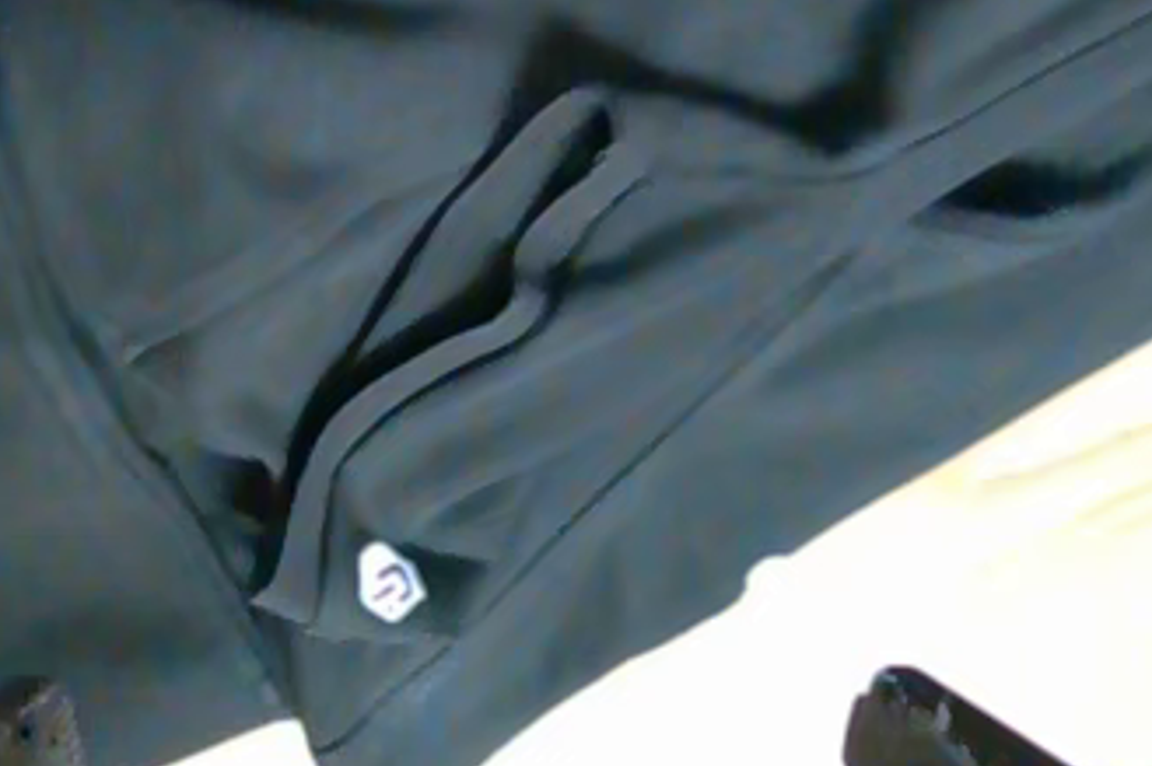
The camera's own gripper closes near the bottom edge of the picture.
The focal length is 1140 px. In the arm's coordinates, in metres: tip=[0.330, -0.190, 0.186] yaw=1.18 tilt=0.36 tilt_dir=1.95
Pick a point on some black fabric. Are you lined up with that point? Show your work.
Black fabric: pixel (502, 222)
Spot straight below the gripper: (267, 320)
Gap right in the image ~ 0.054 m
Gap up in the image ~ 0.022 m
Image right, in the arm's axes = (cos(yaw), sin(yaw)) = (cos(1.18), sin(1.18)) = (0.381, 0.925)
Image up, in the arm's axes = (-sin(yaw), cos(yaw)) = (-0.925, 0.381)
Move = gap right * image right + gap up * image up = 0.054 * (0.381, 0.925) + 0.022 * (-0.925, 0.381) = (0.000, 0.058) m
Target = tip + move = (0.330, -0.190) + (0.000, 0.058) = (0.330, -0.132) m
Length of the move = sqrt(0.000**2 + 0.058**2) = 0.058 m
Lined up (within 0.02 m)? 0.058 >= 0.02, so no
